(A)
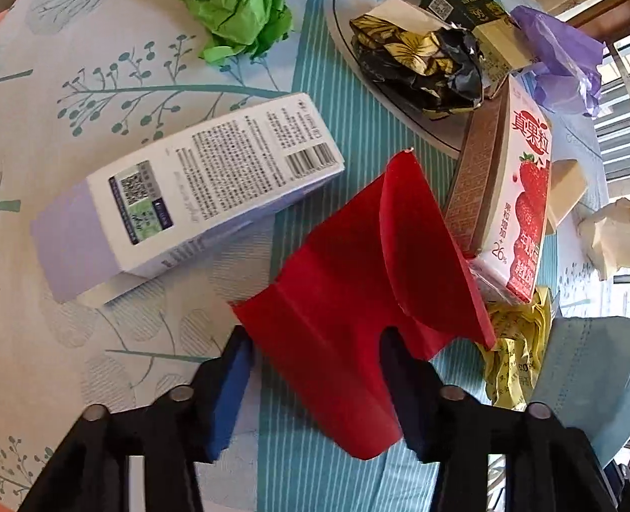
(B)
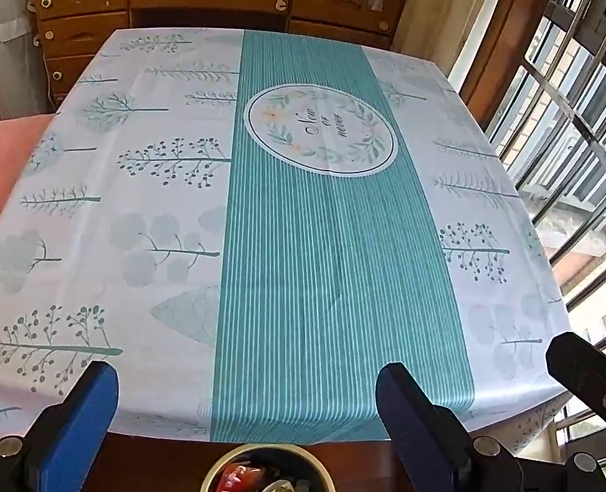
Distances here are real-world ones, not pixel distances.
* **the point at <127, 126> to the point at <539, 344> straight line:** 55.7 cm.
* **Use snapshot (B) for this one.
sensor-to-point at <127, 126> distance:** 43.3 cm.
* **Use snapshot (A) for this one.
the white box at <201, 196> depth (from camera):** 9.4 cm.
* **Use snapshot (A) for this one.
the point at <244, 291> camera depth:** 13.1 cm.
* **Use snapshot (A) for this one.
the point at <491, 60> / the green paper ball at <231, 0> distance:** 17.9 cm.
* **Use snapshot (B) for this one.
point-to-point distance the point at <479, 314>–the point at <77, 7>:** 134.4 cm.
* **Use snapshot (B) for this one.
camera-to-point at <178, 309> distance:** 30.4 cm.
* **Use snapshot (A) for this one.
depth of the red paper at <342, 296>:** 12.0 cm.
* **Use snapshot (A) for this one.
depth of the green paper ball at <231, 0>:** 10.0 cm.
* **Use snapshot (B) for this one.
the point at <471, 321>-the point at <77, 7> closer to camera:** The point at <471, 321>.
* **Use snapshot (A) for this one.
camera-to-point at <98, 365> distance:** 10.7 cm.
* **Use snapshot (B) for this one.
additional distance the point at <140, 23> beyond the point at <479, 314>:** 64.1 cm.
